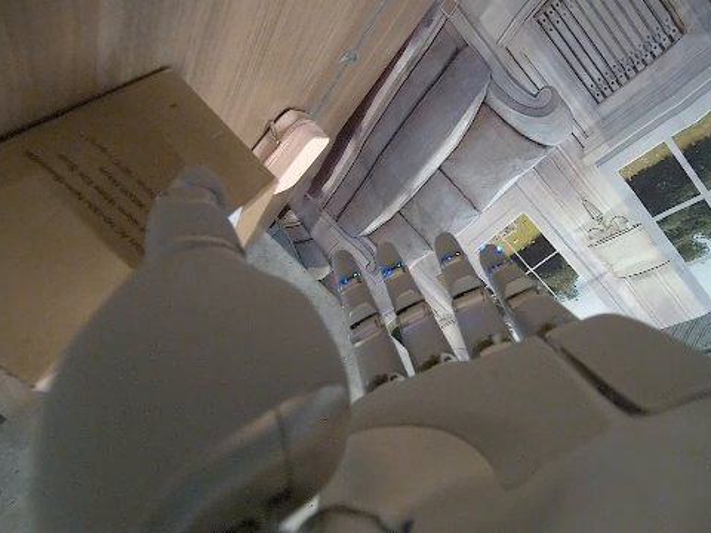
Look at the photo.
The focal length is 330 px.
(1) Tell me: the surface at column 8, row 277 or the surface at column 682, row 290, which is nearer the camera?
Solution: the surface at column 8, row 277
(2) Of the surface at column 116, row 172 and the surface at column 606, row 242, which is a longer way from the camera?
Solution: the surface at column 606, row 242
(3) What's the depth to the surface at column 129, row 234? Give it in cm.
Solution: 18.7 centimeters
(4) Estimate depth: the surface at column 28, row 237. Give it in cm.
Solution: 17.0 centimeters
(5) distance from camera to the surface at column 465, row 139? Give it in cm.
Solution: 71.7 centimeters
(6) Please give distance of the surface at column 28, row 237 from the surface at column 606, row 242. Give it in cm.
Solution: 88.6 centimeters
